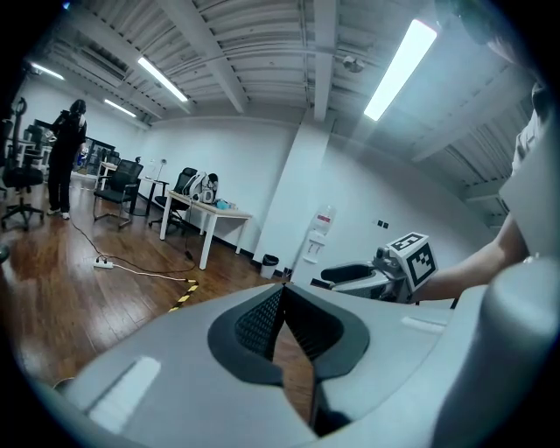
Kindly provide the distance between the spot at pixel (x=234, y=190) and the spot at pixel (x=362, y=255).
A. 1.4 metres
B. 2.6 metres
=> B. 2.6 metres
Give an estimate of the distance between the spot at pixel (x=321, y=173) and the spot at pixel (x=175, y=266).
A. 4.2 metres
B. 2.5 metres
=> B. 2.5 metres
What depth would a depth sensor at the camera report for the spot at pixel (x=362, y=255)?
A. 4.1 metres
B. 8.3 metres
C. 16.7 metres
D. 2.0 metres
=> D. 2.0 metres
